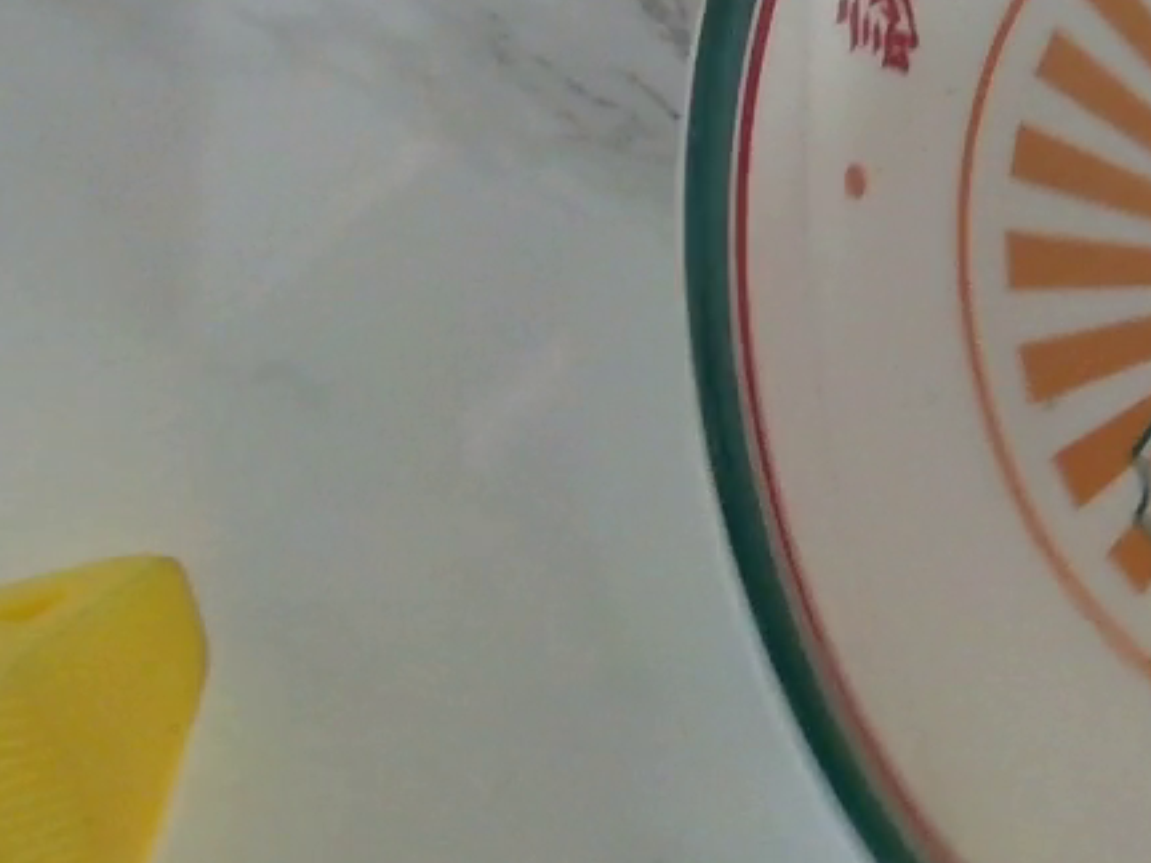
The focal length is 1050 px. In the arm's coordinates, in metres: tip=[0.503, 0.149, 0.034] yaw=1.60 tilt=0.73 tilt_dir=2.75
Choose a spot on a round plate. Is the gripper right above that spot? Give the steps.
Round plate: at (1109, 126)
Where the gripper would land: (621, 592)
Error right in the image ≈ 0.063 m
Error up in the image ≈ 0.057 m
Image right, in the arm's axes = (cos(yaw), sin(yaw)) = (cos(1.60), sin(1.60)) = (-0.029, 1.000)
Image up, in the arm's axes = (-sin(yaw), cos(yaw)) = (-1.000, -0.029)
Move = error right × image right + error up × image up = 0.063 × (-0.029, 1.000) + 0.057 × (-1.000, -0.029) = (-0.059, 0.061) m
Target = tip + move = (0.503, 0.149) + (-0.059, 0.061) = (0.444, 0.210) m
Length of the move = √((-0.059)² + 0.061²) = 0.085 m
Lined up (within 0.02 m)? 0.085 ≥ 0.02, so no
